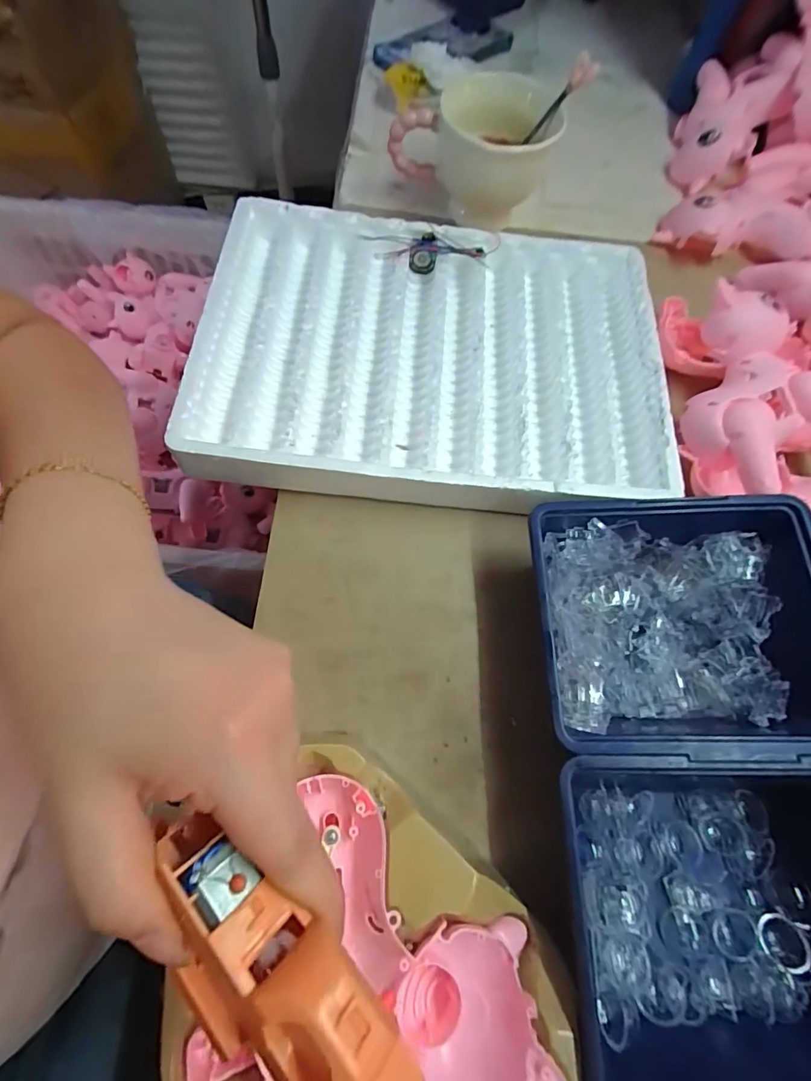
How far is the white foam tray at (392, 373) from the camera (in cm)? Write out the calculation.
Opposite edges: (174, 399), (681, 467)
Physical span ≈ 39.4 cm
Span in the image = √((681 − 174)² + (467 − 399)²) = 512 px
Focal length ≈ 480 px
Depth = focal length × physical span / span in the image = 480 × 39.4 / 512 = 36.9 cm
